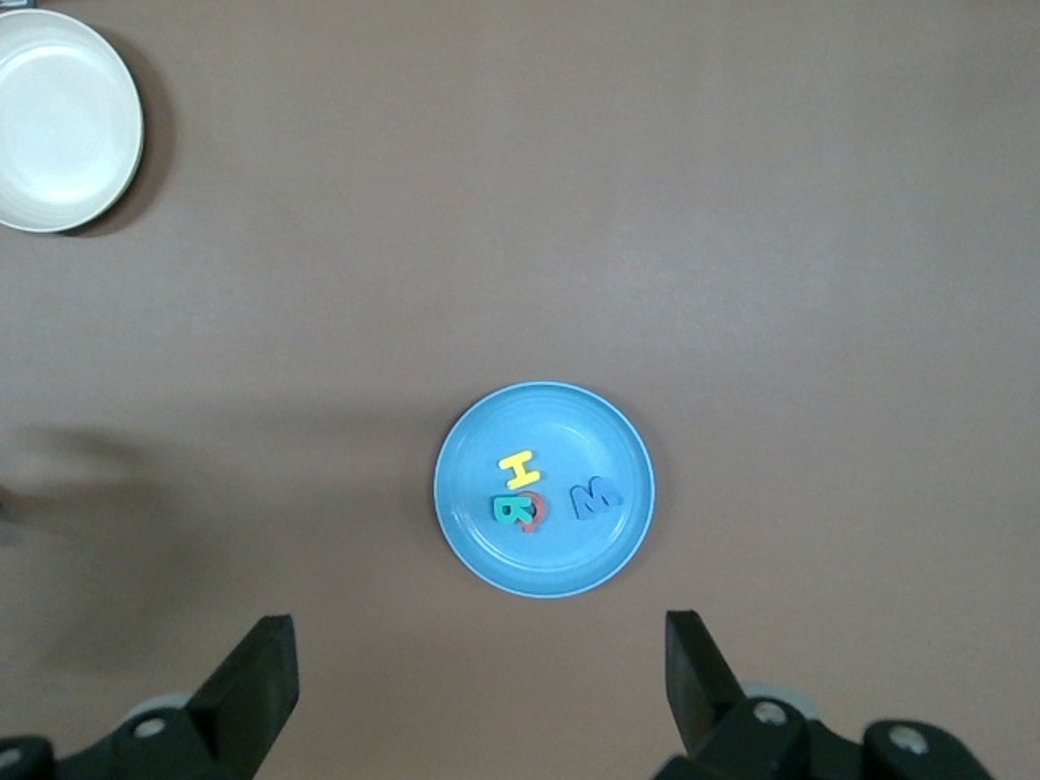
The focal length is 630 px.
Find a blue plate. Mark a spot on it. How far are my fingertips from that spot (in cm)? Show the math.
Where the fingertips would meet: at (482, 621), depth ≈ 16.4 cm
Blue plate: at (543, 480), depth ≈ 58.0 cm
Forward = object depth - fingertip depth = 58.0 - 16.4 = 41.6 cm
Right of the fingertips ≈ 2.9 cm
Down from the fingertips ≈ 2.1 cm
Straight-line distance = sqrt(forward^2 + right^2 + down^2) = sqrt(41.6^2 + 2.9^2 + 2.1^2) = 41.8 cm
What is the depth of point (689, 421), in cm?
57.2
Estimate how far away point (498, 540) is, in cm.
58.5
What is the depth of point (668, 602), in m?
0.585
